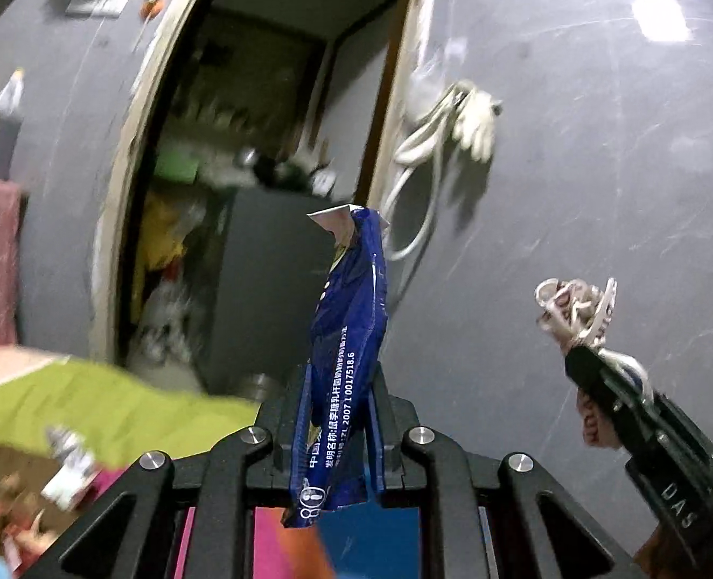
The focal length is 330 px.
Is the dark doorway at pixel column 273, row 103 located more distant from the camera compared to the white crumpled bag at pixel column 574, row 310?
Yes.
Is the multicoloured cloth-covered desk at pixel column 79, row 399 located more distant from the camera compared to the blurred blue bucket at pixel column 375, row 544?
No.
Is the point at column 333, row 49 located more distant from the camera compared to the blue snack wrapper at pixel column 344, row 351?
Yes.
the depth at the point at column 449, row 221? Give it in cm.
87.4 centimeters.
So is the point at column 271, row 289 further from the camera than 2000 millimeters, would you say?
No.
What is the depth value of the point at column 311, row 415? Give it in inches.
4.1 inches.
